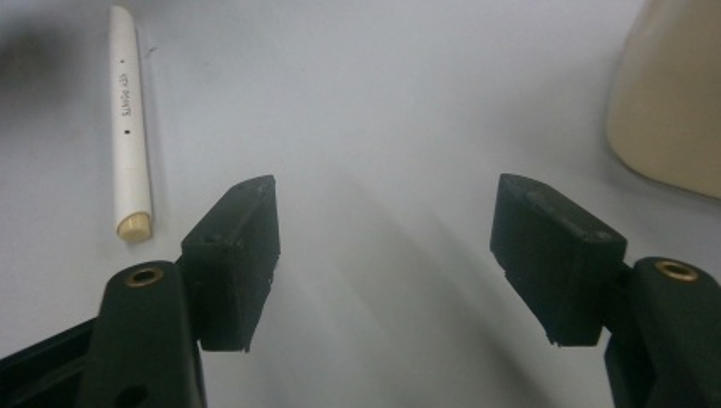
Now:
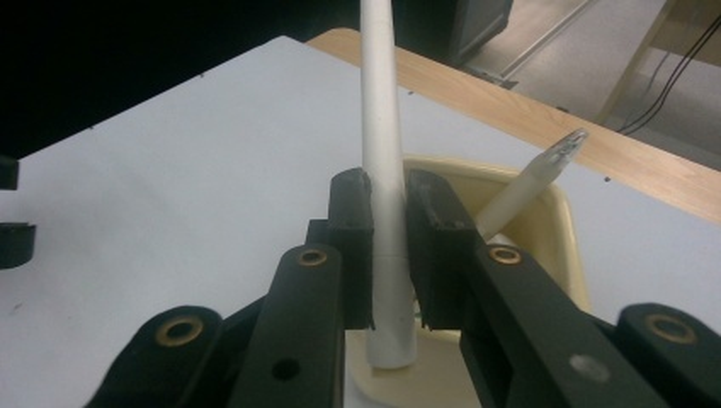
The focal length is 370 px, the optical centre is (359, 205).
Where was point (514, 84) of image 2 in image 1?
out of view
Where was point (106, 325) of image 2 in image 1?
[246, 72]
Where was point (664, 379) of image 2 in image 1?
on the gripper
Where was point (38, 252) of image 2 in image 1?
[167, 1]
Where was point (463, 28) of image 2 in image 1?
out of view
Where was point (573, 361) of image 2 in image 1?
on the gripper
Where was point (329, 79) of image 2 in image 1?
out of view
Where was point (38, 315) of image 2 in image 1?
[172, 59]
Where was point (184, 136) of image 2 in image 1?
out of view
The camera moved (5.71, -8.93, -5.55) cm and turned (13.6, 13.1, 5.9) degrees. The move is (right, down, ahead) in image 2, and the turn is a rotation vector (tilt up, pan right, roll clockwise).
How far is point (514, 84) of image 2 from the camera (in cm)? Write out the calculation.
Match in image 1: out of view, so can't triangulate
Depth ≈ 168.0 cm
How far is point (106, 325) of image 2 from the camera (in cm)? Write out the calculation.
Match in image 1: (246, 72)
Lens distortion: small
With the camera's turn undone = (246, 72) rotated by (-13.6, -13.1, -5.9) degrees = (144, 174)
Disparity in y = 174 - 325 = -151 px
Pixels from centre = 174 - 205 = -31 px
Depth = (focal length * move down - pixels from centre * move ahead) / disparity = (370 * (-8.93) - (-31) * (-5.55)) / (-151) = (-3304.1 - 172.05) / (-151) = -3476.15 / (-151) = 23.0 cm
